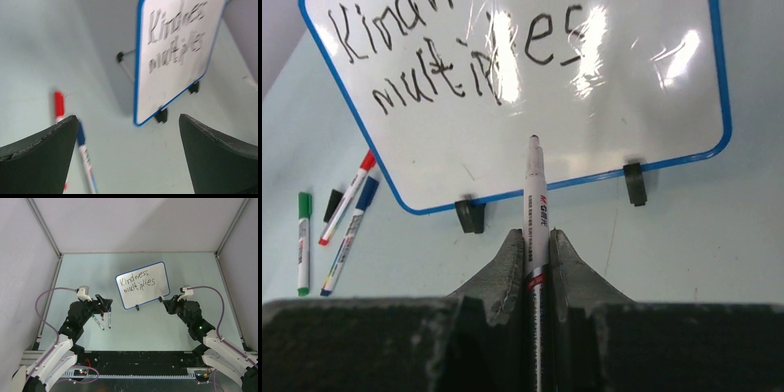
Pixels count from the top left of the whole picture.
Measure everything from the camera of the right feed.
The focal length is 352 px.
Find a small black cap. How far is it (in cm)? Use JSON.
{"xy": [332, 205], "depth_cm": 42.1}
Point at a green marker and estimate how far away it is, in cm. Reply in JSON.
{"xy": [303, 241], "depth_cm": 41.8}
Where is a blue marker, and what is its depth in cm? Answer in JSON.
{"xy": [351, 232], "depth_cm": 39.4}
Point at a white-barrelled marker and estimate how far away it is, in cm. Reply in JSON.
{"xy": [534, 205], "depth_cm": 13.8}
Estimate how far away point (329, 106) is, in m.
0.525
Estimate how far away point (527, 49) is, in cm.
25.3
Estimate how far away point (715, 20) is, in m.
0.219
